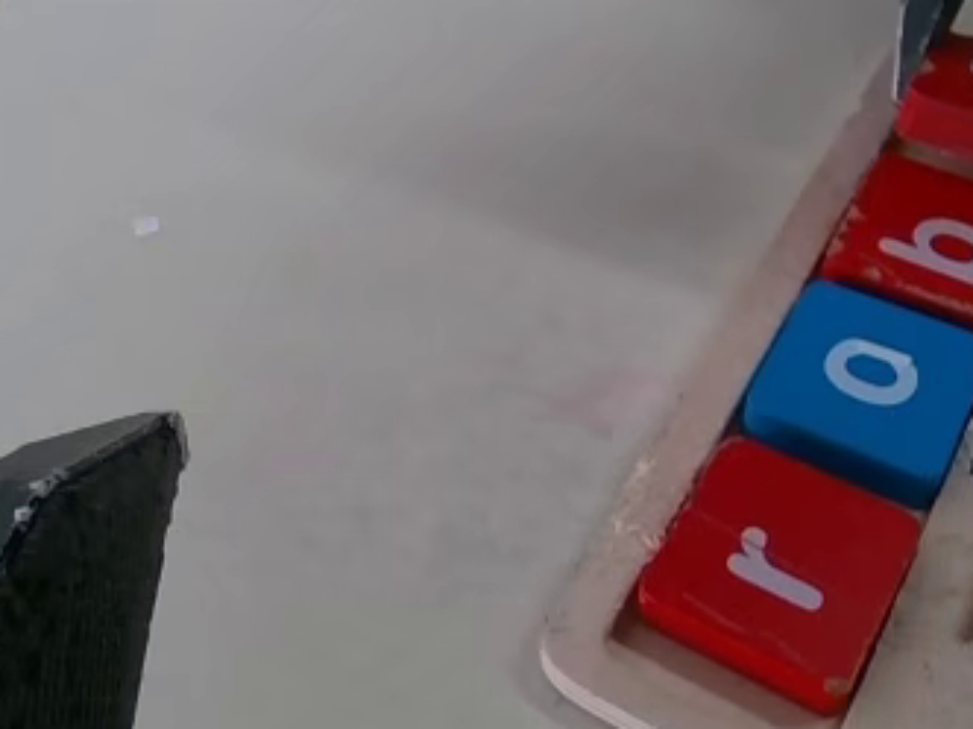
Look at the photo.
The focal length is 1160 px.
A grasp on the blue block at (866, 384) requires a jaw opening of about 1.3 inches.
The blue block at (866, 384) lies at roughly 7.2 inches from the camera.
